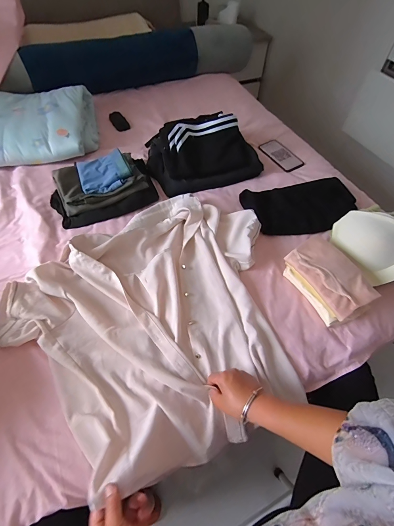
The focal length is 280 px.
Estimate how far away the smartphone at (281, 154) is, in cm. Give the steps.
Edges: (266, 142), (297, 169)
Physical size across the view ≈ 14.6 cm
Size in pixels = √((297 - 266)² + (169 - 142)²) = 41 px
Depth = focal length × physical size / size in pixels = 280 × 14.6 / 41 = 99.7 cm
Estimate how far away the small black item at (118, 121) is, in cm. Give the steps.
Edges: (112, 112), (126, 131)
Physical size across the view ≈ 9.3 cm
Size in pixels = √((126 - 112)² + (131 - 112)²) = 24 px
Depth = focal length × physical size / size in pixels = 280 × 9.3 / 24 = 108.5 cm
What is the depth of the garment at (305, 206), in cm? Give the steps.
Edges: (244, 209), (351, 194)
Physical size across the view ≈ 31.3 cm
Size in pixels = √((351 - 244)² + (209 - 194)²) = 108 px
Depth = focal length × physical size / size in pixels = 280 × 31.3 / 108 = 81.1 cm
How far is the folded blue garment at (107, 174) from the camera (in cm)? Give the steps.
Edges: (80, 182), (129, 164)
Physical size across the view ≈ 15.4 cm
Size in pixels = √((129 - 80)² + (182 - 164)²) = 52 px
Depth = focal length × physical size / size in pixels = 280 × 15.4 / 52 = 82.9 cm
